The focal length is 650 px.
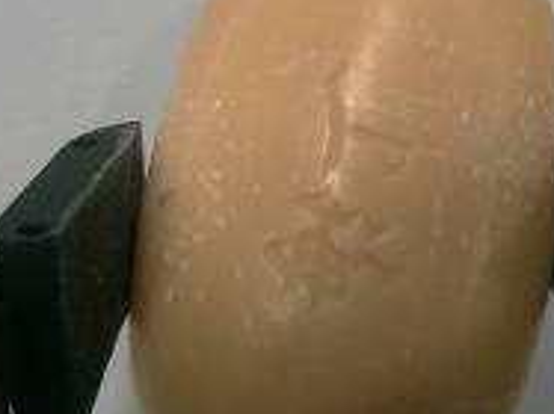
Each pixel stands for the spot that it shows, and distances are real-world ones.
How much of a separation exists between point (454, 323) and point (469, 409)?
11mm

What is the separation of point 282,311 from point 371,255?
1.3cm

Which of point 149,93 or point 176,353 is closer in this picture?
point 176,353

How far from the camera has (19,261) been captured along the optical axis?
2.89 inches

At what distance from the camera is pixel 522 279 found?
8.3cm

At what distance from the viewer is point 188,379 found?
85 mm

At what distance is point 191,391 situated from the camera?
0.277 feet

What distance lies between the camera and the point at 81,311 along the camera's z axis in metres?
0.08

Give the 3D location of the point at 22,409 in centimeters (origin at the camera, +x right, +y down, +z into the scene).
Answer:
(-3.1, 2.5, 8.0)

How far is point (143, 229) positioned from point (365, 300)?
0.04 metres

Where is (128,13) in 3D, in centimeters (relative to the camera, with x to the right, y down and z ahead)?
(-3.0, -3.9, 13.0)

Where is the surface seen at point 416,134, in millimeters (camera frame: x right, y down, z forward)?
(17, -9, 80)

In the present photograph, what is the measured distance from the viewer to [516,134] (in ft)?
0.27

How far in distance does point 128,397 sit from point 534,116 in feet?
0.30

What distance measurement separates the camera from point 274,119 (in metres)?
0.08

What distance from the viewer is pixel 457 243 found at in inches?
3.12

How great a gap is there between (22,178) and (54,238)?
0.06 metres

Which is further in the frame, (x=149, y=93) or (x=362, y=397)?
(x=149, y=93)

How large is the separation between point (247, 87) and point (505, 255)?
1.58 inches

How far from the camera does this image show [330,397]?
79 mm
